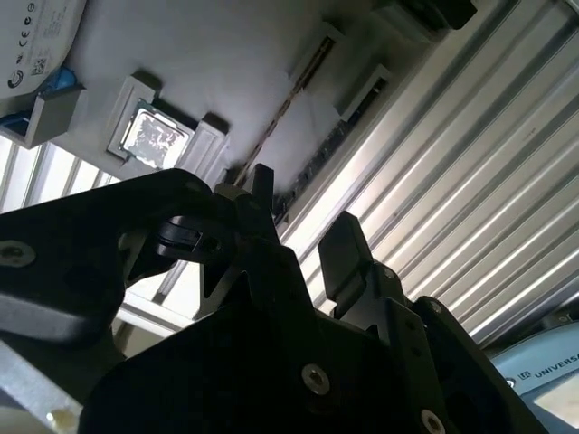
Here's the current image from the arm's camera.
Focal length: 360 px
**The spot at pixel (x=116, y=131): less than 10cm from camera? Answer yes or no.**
No

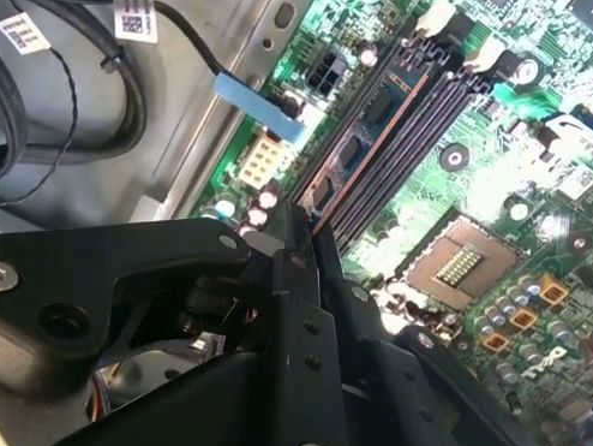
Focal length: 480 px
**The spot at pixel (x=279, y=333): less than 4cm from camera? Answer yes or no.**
No

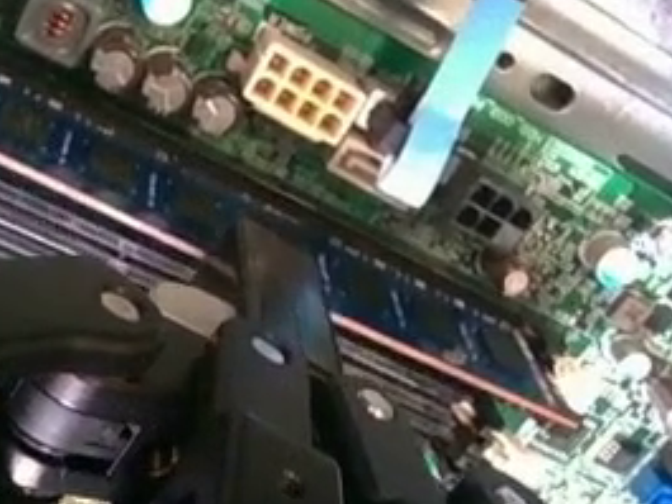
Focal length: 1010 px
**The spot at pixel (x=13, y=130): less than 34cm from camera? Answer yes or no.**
Yes

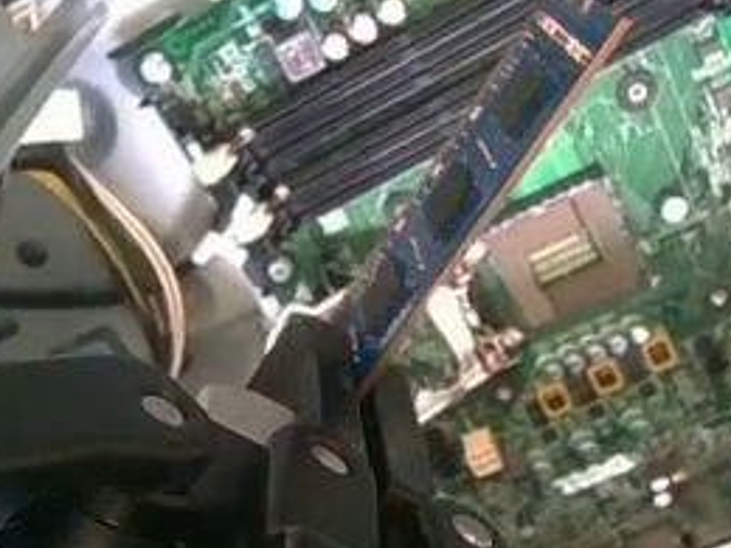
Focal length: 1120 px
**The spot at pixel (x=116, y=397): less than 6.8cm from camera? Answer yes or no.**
No

